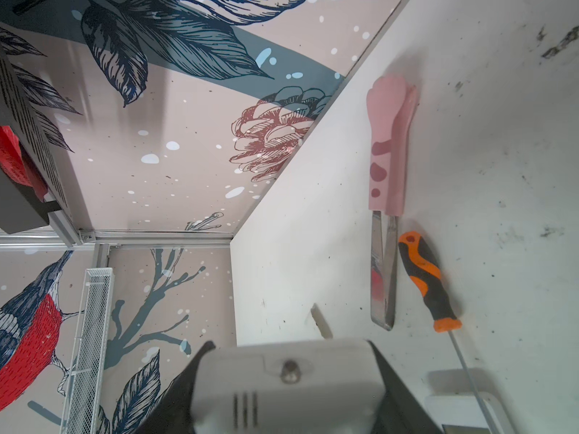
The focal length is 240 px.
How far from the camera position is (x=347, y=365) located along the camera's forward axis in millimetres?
69

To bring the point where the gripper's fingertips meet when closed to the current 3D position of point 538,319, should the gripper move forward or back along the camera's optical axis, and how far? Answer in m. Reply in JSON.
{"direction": "forward", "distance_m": 0.064}

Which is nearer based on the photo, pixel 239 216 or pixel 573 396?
pixel 573 396

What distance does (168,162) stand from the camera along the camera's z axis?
49.2cm

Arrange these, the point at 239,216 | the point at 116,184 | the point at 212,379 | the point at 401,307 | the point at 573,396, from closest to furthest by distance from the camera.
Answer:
the point at 212,379 < the point at 573,396 < the point at 401,307 < the point at 116,184 < the point at 239,216

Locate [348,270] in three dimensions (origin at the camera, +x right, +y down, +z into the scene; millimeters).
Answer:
(76, 64, 316)

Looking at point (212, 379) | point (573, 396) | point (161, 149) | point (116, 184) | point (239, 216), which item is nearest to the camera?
point (212, 379)

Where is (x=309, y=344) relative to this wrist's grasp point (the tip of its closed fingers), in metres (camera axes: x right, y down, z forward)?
(0.007, -0.014, -0.022)

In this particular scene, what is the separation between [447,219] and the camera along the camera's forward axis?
8.33 inches

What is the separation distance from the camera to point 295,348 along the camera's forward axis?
72 mm

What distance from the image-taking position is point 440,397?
19.6 centimetres

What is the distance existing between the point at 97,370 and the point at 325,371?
2.423 feet

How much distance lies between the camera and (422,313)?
228mm

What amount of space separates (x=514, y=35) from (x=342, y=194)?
0.668 feet

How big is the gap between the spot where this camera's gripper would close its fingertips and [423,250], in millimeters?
168

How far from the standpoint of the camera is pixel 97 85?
13.17 inches

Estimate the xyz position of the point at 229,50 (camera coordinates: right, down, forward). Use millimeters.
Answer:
(-79, -205, 318)

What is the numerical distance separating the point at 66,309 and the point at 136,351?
0.197 m

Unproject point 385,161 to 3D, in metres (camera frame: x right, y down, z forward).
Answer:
(0.093, -0.051, 0.236)

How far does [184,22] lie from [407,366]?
0.426m

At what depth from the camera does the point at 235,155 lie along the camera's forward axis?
504 mm

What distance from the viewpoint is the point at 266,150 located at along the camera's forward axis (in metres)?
0.498

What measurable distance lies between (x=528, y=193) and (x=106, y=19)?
0.427m

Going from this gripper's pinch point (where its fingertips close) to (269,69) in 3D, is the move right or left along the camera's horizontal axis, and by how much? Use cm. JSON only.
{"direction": "left", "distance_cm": 2.8}

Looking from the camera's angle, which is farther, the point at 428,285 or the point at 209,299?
the point at 209,299

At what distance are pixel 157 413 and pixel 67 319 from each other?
78.4 centimetres

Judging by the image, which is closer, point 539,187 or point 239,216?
point 539,187
